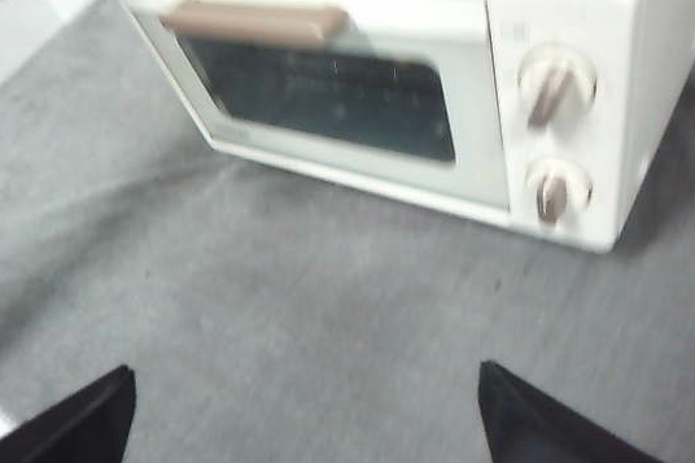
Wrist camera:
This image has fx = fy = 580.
Q: does the gripper's pointing line pass within 5 centimeters of the handle at 309,29
A: No
Q: From the tips of the fingers, how far forward along the approach axis is the handle at 309,29 (cm)?
A: 24.1 centimeters
